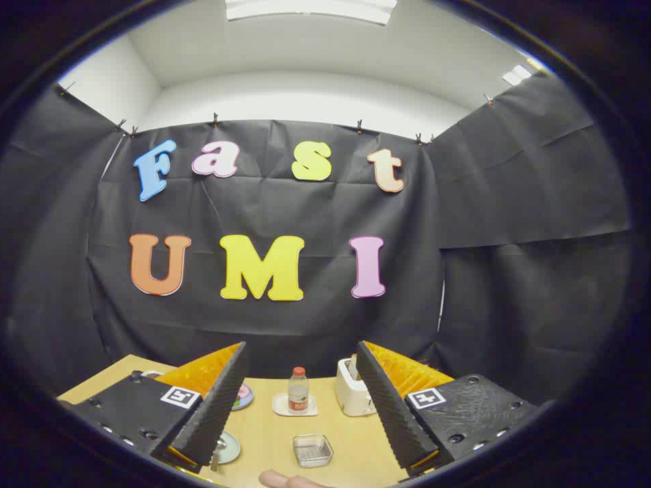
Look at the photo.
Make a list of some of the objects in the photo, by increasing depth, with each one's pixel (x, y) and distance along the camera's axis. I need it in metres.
- white toaster: [353, 397]; 0.427 m
- plastic bottle: [298, 388]; 0.450 m
- white tray: [280, 402]; 0.542 m
- colorful round plate: [245, 394]; 0.555 m
- orange letter: [142, 245]; 0.814 m
- yellow letter: [281, 263]; 0.891 m
- blue letter: [156, 161]; 0.896 m
- pink letter: [368, 284]; 0.905 m
- pink letter: [219, 158]; 0.926 m
- yellow letter: [311, 163]; 0.983 m
- orange letter: [384, 162]; 1.018 m

